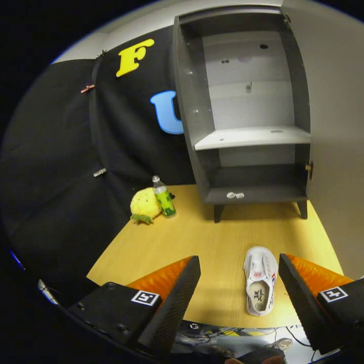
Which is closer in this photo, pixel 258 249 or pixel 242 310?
pixel 242 310

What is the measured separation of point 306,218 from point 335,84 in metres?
0.48

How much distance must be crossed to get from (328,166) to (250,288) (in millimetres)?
352

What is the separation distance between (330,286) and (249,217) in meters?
0.52

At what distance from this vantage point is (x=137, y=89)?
2.641 ft

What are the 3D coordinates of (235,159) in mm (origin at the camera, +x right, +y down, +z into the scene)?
(244, -122, 730)

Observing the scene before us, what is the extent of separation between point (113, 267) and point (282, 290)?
577mm

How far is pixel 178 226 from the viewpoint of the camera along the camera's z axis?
0.64 m

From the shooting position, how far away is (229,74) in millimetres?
528

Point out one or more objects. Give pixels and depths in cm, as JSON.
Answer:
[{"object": "small bottle", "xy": [163, 197], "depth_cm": 67.1}, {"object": "shoe cabinet", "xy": [247, 117], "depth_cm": 59.5}, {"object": "yellow plush toy", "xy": [144, 205], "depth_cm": 70.2}, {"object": "wooden table", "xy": [215, 242], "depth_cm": 49.3}, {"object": "single white shoe", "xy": [261, 286], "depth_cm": 25.7}]

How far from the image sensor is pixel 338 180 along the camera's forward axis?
20.2 centimetres

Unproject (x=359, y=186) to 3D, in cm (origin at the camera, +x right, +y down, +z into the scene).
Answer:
(24.8, 0.4, 13.5)

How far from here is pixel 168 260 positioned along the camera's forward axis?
0.49m

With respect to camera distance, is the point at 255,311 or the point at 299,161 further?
the point at 299,161

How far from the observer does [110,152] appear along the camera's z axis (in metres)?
1.01

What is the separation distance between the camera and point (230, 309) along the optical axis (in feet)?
0.86

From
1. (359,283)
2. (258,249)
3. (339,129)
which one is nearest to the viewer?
(359,283)

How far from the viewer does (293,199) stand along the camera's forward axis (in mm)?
400
